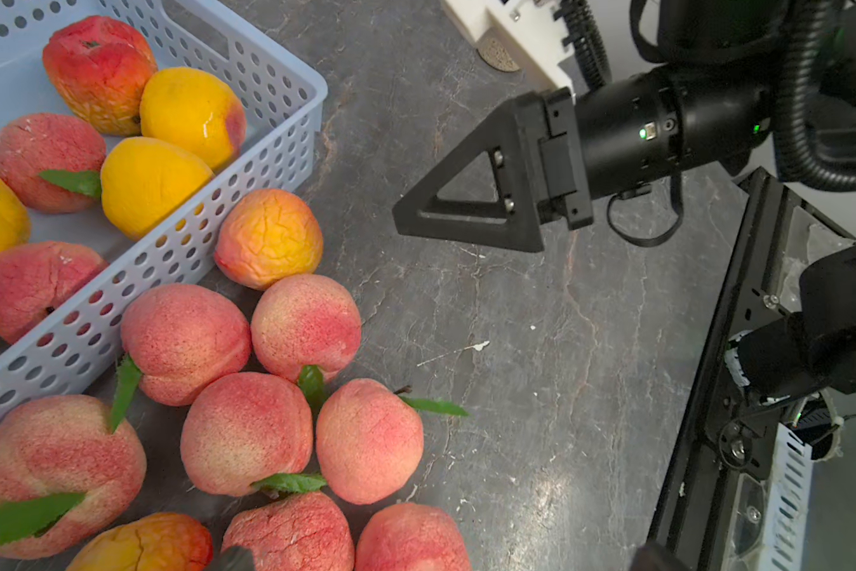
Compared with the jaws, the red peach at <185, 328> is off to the left.
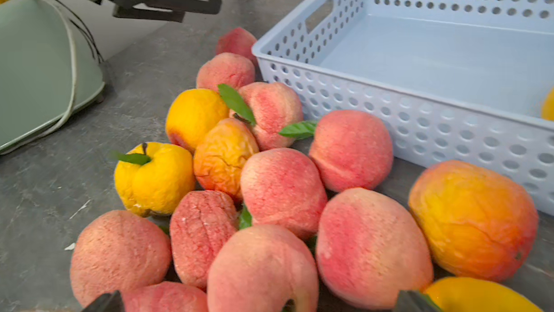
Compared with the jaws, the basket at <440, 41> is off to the right.
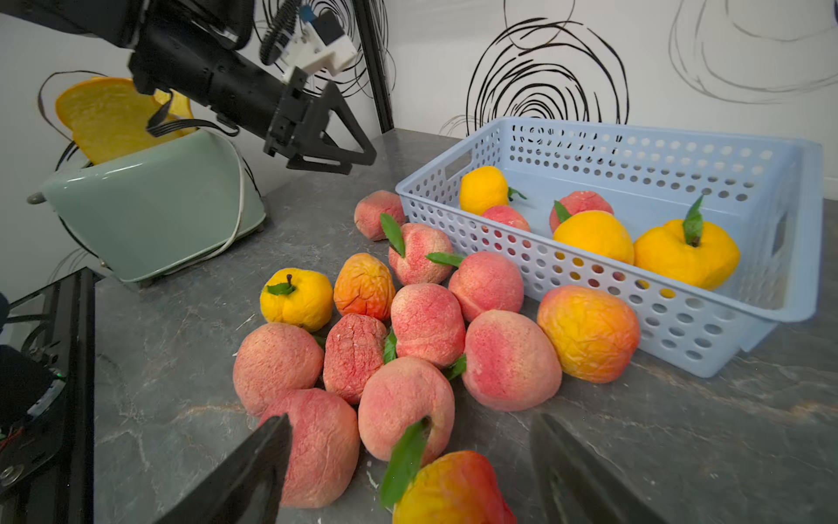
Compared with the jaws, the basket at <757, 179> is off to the right.
